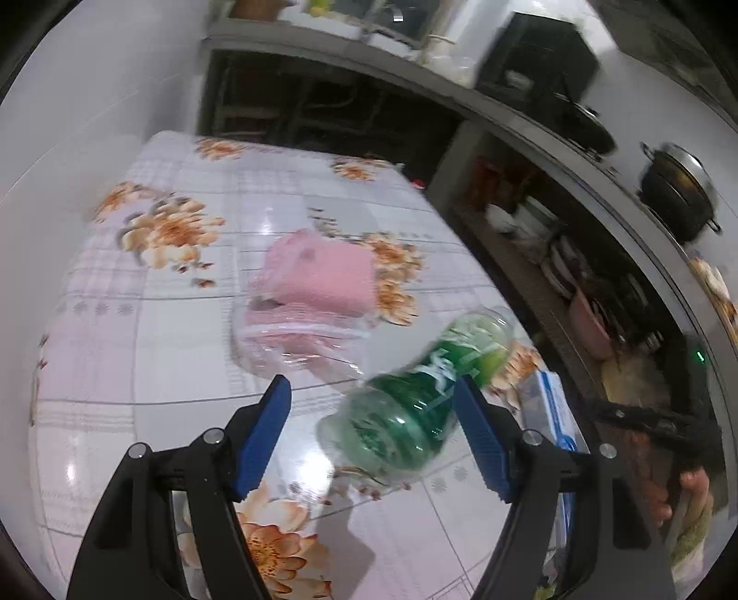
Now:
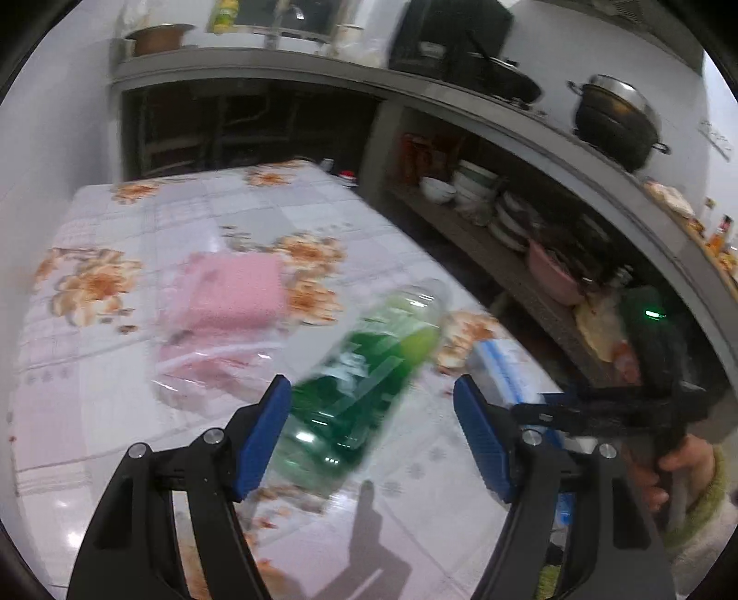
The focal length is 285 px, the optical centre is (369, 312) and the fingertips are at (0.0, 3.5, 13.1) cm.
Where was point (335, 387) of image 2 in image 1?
[431, 384]
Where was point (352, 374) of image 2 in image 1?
[443, 375]
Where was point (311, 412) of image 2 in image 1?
[414, 402]
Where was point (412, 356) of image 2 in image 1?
[485, 371]
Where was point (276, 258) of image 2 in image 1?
[370, 253]
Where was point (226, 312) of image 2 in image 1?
[319, 293]
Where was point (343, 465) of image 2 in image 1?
[428, 453]
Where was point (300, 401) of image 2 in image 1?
[406, 390]
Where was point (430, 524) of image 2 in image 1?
[462, 524]
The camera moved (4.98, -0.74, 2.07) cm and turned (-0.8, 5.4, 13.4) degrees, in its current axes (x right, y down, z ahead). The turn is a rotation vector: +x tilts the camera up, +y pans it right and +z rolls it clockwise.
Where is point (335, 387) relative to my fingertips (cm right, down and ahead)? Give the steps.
In image 1: (431, 384)
Lens distortion: small
With the camera's turn undone = (431, 384) rotated by (0.8, -5.4, -13.4) degrees = (418, 366)
Shift in x = 418 − 335 = 83 px
Pixels from centre = 418 − 369 = 49 px
Depth = (focal length × move right − pixels from centre × move ahead) ÷ shift = (285 × 4.98 − 49 × 2.07) ÷ 83 = (1419.3 − 101.43) ÷ 83 = 1317.87 ÷ 83 = 15.9 cm
Right of the camera ≈ -2.0 cm
Down from the camera ≈ 4.3 cm
From the fingertips = (right, down, depth) − fingertips = (-2.0, 4.3, 15.9) − (0.0, 3.5, 13.1) = (-2.0, 0.8, 2.8) cm
Would the fingertips close on that exact spot? no
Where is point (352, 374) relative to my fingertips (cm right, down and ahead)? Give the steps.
In image 1: (443, 375)
Lens distortion: small
With the camera's turn undone = (443, 375) rotated by (0.8, -5.4, -13.4) degrees = (427, 354)
Shift in x = 427 − 352 = 75 px
Pixels from centre = 427 − 369 = 58 px
Depth = (focal length × move right − pixels from centre × move ahead) ÷ shift = (285 × 4.98 − 58 × 2.07) ÷ 75 = (1419.3 − 120.06) ÷ 75 = 1299.24 ÷ 75 = 17.3 cm
Right of the camera = (x − centre x) × depth ÷ focal length = (352 − 369) × 17.3 ÷ 285 = -1.0 cm
Down from the camera = (y − centre y) × depth ÷ focal length = (374 − 312) × 17.3 ÷ 285 = 3.8 cm
From the fingertips = (right, down, depth) − fingertips = (-1.0, 3.8, 17.3) − (0.0, 3.5, 13.1) = (-1.0, 0.3, 4.2) cm
Would the fingertips close on that exact spot? no
